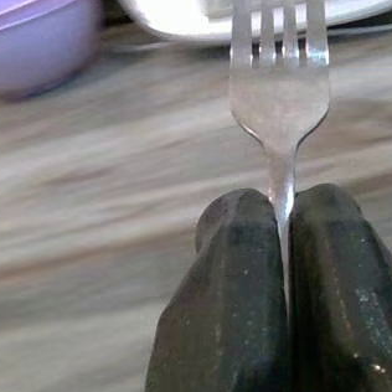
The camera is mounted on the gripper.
Input: How far are the spot at <13, 88> and the spot at <137, 130> from each other, in cm?
Output: 14.4 centimeters
Input: Determine the additional camera distance of the spot at <137, 130> over the metal fork at pixel <281, 98>. Use cm.
Output: 15.6 centimeters
Input: Q: distance between the metal fork at pixel <281, 98> and the spot at <78, 296>, in cm?
Output: 10.1 centimeters
